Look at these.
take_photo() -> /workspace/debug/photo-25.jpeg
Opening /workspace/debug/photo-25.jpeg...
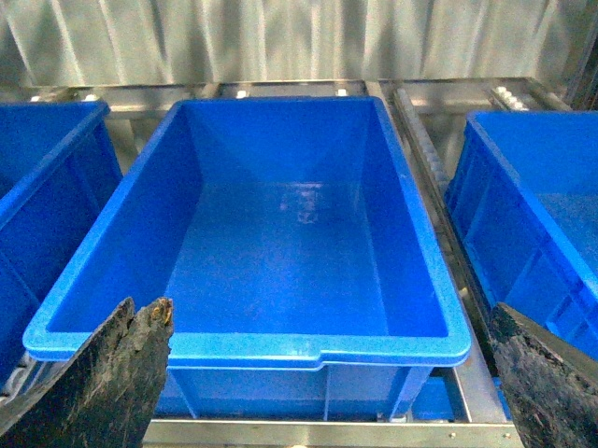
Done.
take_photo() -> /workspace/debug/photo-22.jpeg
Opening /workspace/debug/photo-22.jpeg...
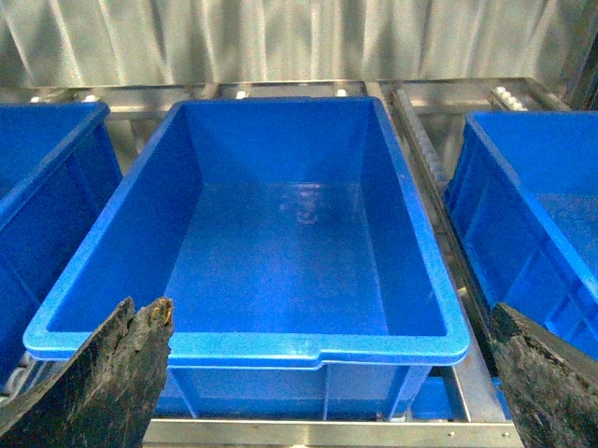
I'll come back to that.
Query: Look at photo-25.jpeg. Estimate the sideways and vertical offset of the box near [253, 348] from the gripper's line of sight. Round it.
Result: About 4 cm to the left and 15 cm down.
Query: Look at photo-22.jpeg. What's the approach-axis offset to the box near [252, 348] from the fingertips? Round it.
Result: Something like 12 cm.
